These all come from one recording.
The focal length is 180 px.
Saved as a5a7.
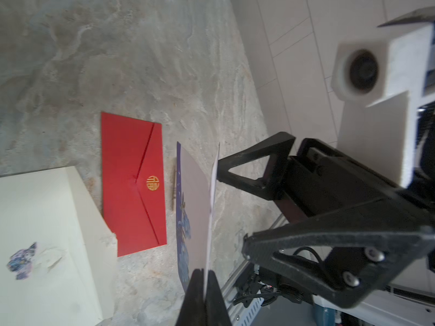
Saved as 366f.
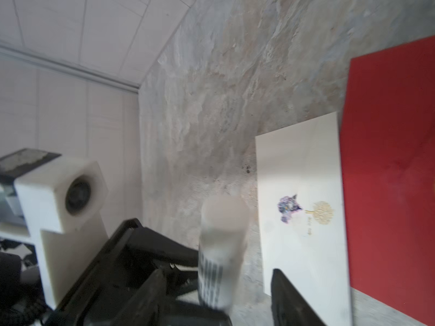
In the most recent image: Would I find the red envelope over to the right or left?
Right
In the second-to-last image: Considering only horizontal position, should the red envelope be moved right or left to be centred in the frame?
Right
